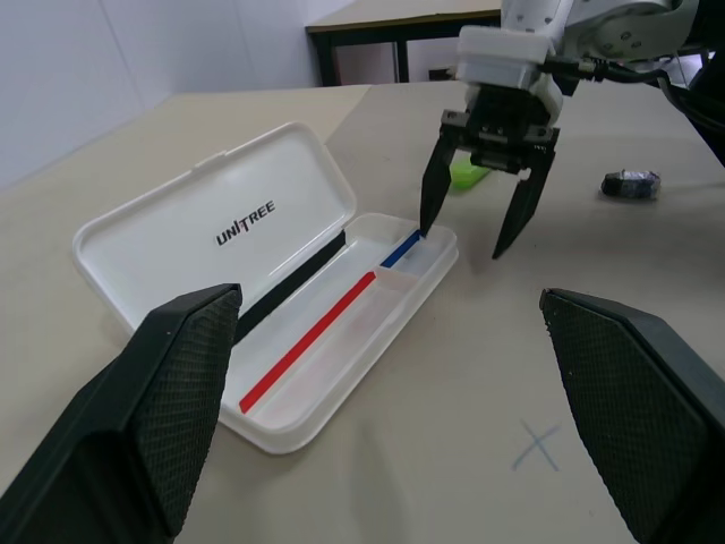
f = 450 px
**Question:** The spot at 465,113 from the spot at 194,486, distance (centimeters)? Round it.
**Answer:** Somewhere around 29 cm.

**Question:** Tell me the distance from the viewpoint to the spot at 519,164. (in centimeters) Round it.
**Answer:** Around 30 cm.

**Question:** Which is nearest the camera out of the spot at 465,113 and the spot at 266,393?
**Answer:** It looks like the spot at 266,393 is nearer.

